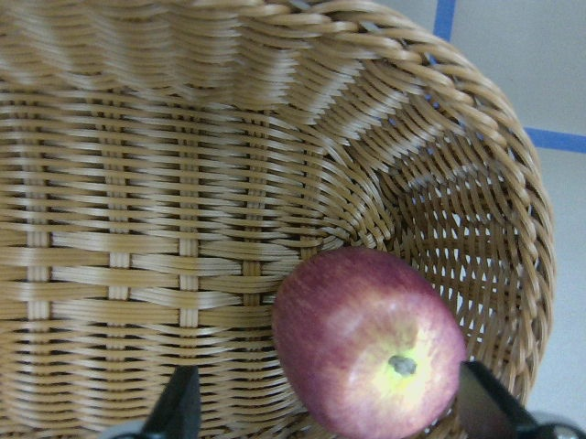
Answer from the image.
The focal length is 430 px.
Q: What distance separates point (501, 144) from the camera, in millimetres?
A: 163
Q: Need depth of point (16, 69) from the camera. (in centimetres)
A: 16.8
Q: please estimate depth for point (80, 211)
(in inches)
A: 7.5
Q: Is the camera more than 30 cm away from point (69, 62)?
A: No.
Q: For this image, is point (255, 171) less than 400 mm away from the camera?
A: Yes.
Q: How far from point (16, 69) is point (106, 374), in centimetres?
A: 14.1
